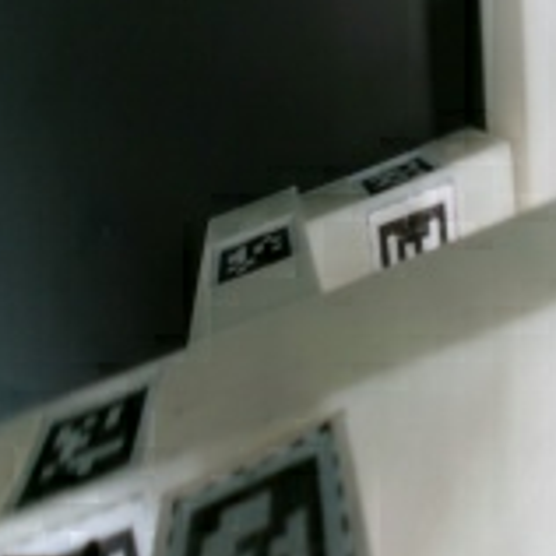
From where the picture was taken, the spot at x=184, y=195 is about 19 cm away.
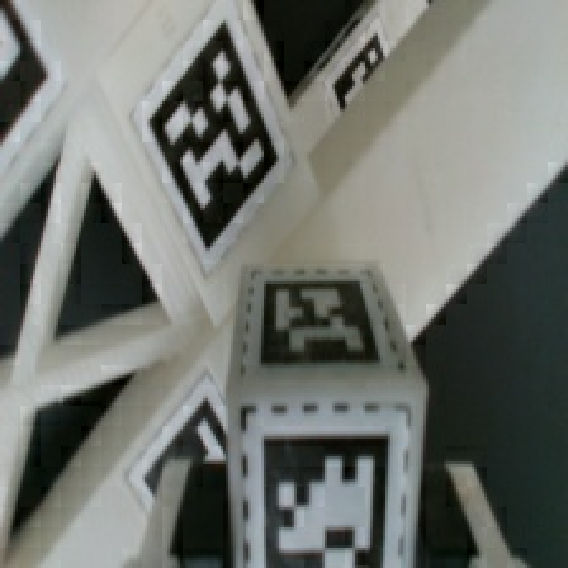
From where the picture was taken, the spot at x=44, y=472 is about 20 cm away.
